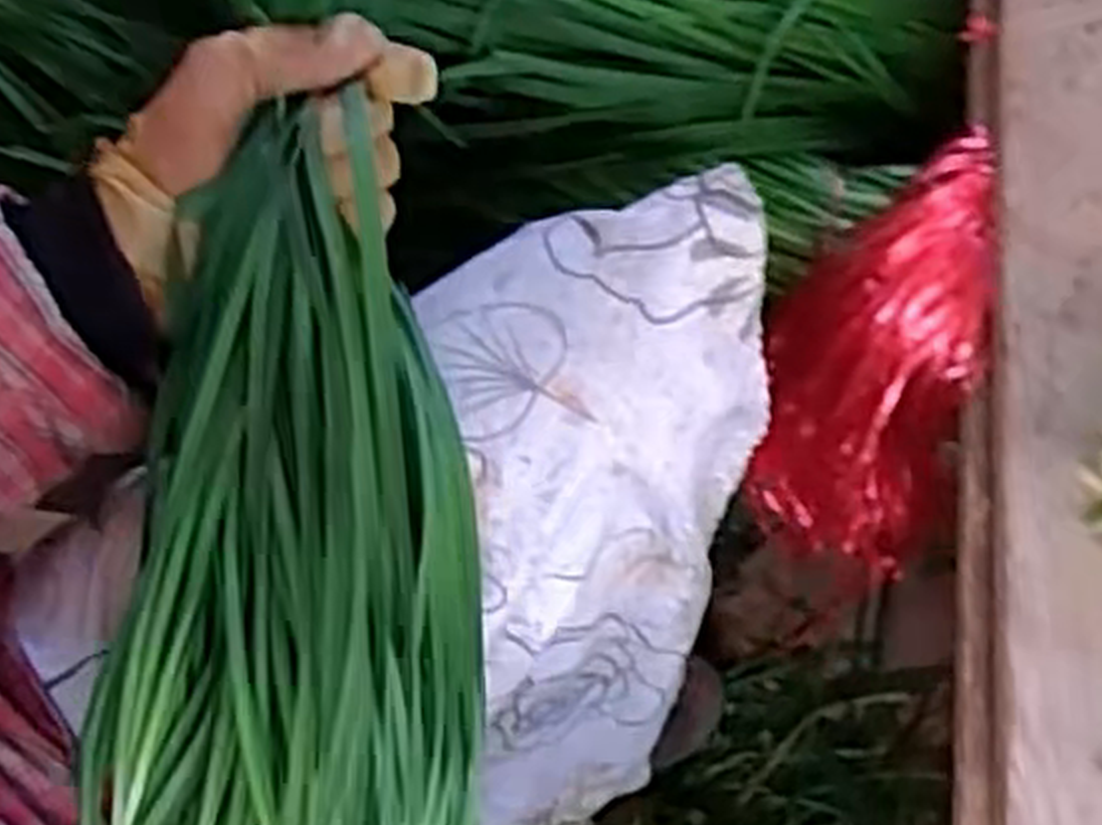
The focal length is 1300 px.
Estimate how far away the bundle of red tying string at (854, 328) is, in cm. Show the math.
Opposite edges: (952, 139), (871, 579)
True size ≈ 20.4 cm
Apparent size = √((952 - 871)² + (579 - 139)²) = 447 px
Depth = focal length · true size / apparent size = 1300 · 20.4 / 447 = 59.3 cm
